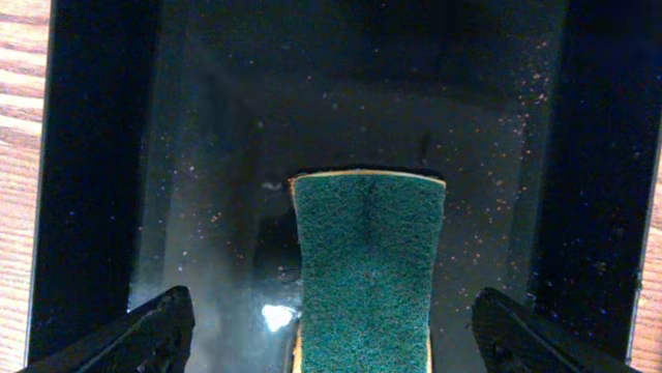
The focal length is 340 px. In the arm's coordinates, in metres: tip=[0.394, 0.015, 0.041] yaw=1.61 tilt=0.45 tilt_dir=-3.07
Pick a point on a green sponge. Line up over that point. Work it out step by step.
Green sponge: at (368, 211)
Spot straight below the gripper: (332, 270)
Error right in the image ~ 0.014 m
Error up in the image ~ 0.024 m
Image right, in the arm's axes = (cos(yaw), sin(yaw)) = (cos(1.61), sin(1.61)) = (-0.039, 0.999)
Image up, in the arm's axes = (-sin(yaw), cos(yaw)) = (-0.999, -0.039)
Move = error right * image right + error up * image up = 0.014 * (-0.039, 0.999) + 0.024 * (-0.999, -0.039) = (-0.025, 0.013) m
Goal = tip + move = (0.394, 0.015) + (-0.025, 0.013) = (0.369, 0.028) m
Distance to move = sqrt((-0.025)**2 + 0.013**2) = 0.028 m
Already lined up (within 0.02 m)? 0.028 >= 0.02, so no
